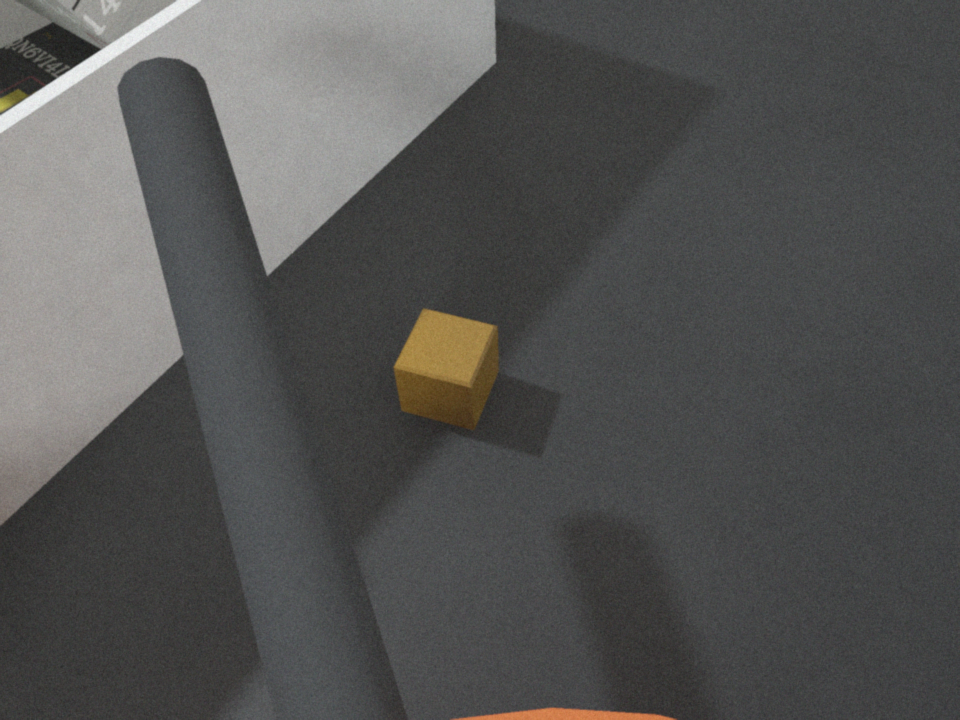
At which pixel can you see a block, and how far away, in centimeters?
(447, 368), 29.9 centimeters

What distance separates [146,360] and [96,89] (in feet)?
0.348

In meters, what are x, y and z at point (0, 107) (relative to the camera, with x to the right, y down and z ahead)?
(-0.224, -0.118, 0.408)

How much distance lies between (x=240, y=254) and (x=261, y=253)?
0.173m

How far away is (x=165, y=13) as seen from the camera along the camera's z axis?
0.899ft

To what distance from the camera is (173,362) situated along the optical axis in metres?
0.341

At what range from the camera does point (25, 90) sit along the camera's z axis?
16.35 inches

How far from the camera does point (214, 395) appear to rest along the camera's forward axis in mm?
174

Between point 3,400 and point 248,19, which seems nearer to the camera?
point 3,400

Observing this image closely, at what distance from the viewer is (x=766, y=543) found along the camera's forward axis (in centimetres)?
28.7

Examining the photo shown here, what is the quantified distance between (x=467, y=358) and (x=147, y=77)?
137 mm

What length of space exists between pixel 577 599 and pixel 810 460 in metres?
0.098

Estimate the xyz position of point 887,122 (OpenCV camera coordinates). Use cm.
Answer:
(19.5, -11.4, 41.7)

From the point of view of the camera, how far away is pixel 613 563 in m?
0.284

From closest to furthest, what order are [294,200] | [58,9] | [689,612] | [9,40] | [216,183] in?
[216,183] → [689,612] → [58,9] → [294,200] → [9,40]

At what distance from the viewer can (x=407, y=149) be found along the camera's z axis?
1.367 feet

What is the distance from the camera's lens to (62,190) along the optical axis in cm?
26.4
